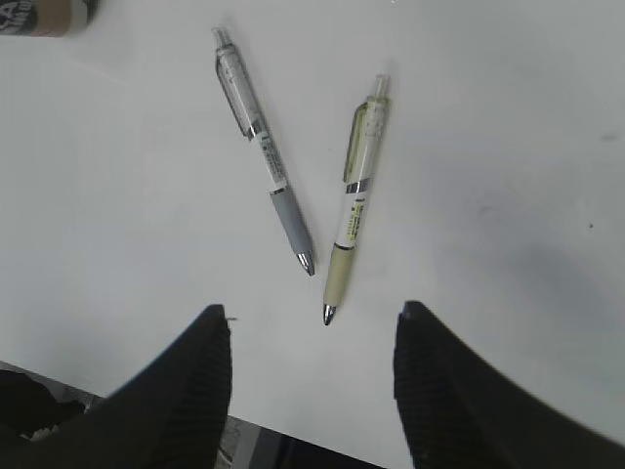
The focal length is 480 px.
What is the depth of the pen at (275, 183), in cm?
27.2
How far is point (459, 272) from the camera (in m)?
0.264
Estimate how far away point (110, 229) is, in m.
0.337
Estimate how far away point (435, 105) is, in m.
0.242
